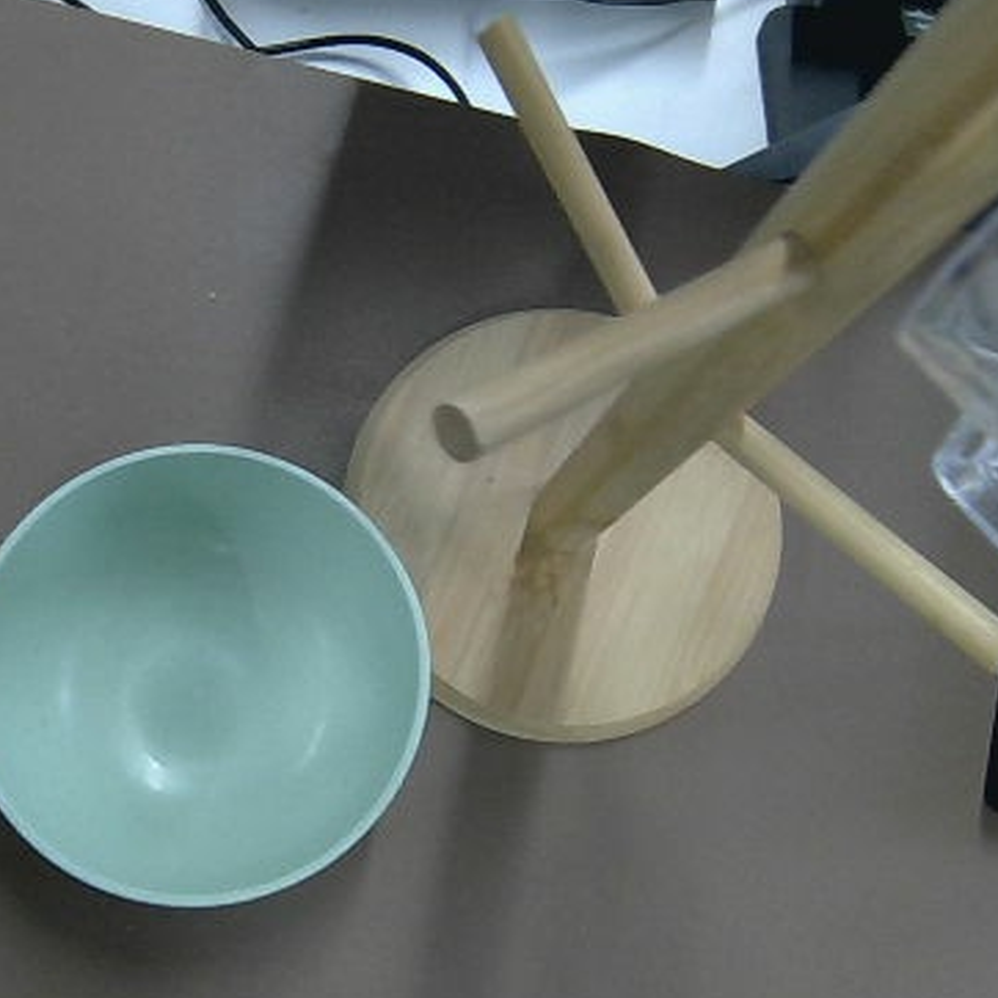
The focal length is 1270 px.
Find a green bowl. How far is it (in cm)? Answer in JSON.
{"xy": [194, 665], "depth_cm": 41.3}
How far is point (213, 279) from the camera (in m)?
0.447
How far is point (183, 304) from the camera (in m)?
0.445
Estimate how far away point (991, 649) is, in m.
0.266
